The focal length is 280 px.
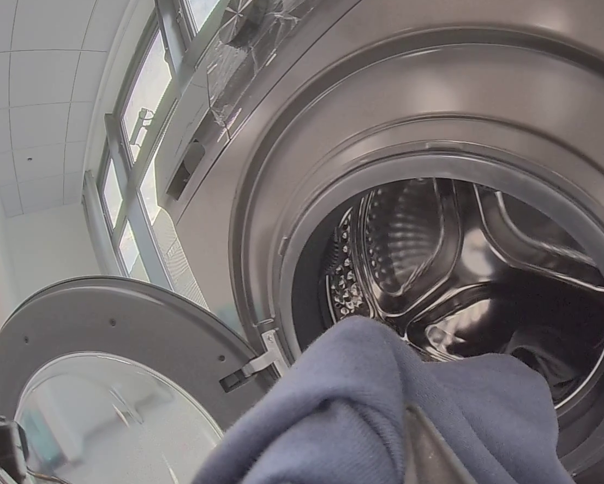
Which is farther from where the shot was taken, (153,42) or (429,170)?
(153,42)

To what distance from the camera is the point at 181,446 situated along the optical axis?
0.898 ft

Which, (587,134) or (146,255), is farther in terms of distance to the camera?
(146,255)

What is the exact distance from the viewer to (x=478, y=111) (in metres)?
0.13

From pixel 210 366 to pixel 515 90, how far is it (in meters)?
0.35

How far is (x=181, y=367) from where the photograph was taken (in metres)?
0.29

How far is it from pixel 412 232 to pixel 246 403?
1.215 ft

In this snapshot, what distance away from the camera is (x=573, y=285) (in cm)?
29.0

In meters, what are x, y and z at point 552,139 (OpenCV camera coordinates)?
(0.127, -0.057, 0.106)

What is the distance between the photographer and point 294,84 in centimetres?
20.6

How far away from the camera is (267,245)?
0.29m

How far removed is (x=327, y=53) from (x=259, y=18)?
81 mm

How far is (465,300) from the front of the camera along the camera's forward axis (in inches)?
16.62

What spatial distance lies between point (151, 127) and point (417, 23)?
7.452ft

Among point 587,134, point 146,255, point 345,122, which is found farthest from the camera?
point 146,255

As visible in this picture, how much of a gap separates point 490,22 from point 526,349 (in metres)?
0.30

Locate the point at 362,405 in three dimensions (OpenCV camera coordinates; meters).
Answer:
(0.015, 0.046, 0.072)

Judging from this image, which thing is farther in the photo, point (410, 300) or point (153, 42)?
point (153, 42)

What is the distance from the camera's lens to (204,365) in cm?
29.5

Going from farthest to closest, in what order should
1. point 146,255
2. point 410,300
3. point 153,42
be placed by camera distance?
point 146,255 → point 153,42 → point 410,300

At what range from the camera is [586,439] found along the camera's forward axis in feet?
0.36

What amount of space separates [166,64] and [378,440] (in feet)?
7.05

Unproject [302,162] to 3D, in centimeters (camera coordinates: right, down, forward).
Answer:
(-0.1, -6.4, 22.9)
